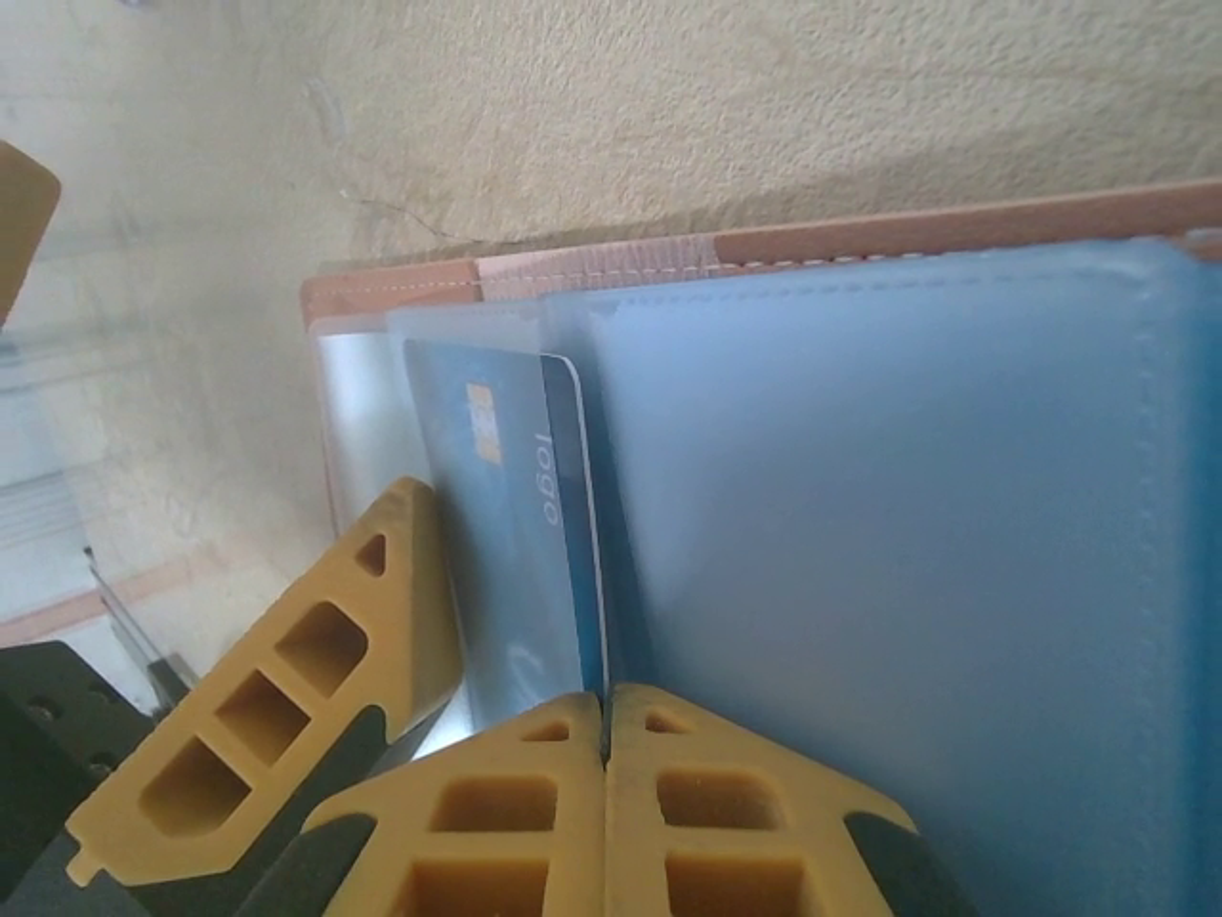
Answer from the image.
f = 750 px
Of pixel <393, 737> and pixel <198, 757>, pixel <198, 757> is higher.
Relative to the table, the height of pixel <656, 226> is 0.0 inches.
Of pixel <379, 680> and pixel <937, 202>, pixel <379, 680> is higher.
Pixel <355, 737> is 1.4 inches above the table.
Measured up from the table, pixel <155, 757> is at 2.2 inches.
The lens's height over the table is 2.5 inches.
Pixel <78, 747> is 2.4 inches above the table.
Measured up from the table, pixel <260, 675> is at 1.6 inches.
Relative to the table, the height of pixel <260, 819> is 1.9 inches.
